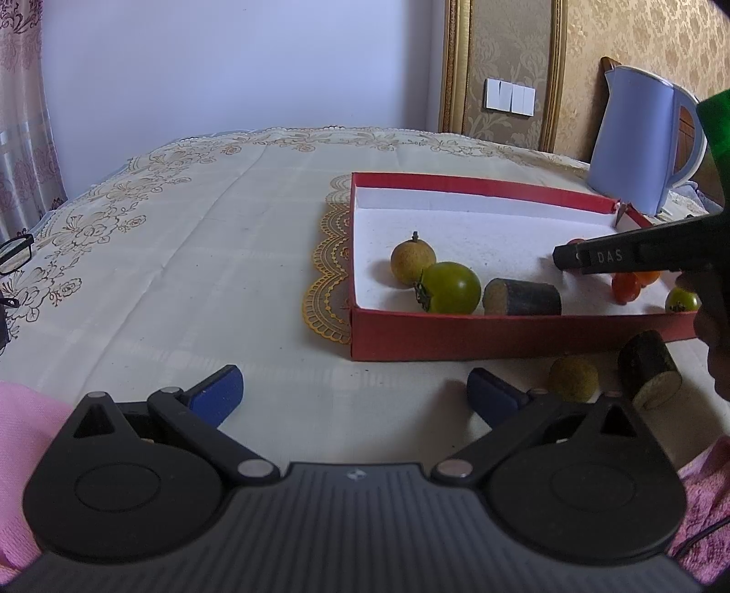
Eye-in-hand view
What distance is the tray at <502, 332> from the camera at in m? Answer: About 0.151 m
Which of pixel <466, 294> or the longan at <572, 378> is the shorter distance from the camera? Answer: The longan at <572, 378>
For this image, determine the depth of pixel <148, 276>. I need it in m. Answer: About 0.224 m
which is deeper pixel <257, 490> or pixel <607, 215> Answer: Pixel <607, 215>
Figure out whether pixel <529, 79> or pixel <419, 539> is nearer the camera. Answer: Pixel <419, 539>
Give me the depth of pixel <430, 40>. I need it in m. Answer: About 0.762 m
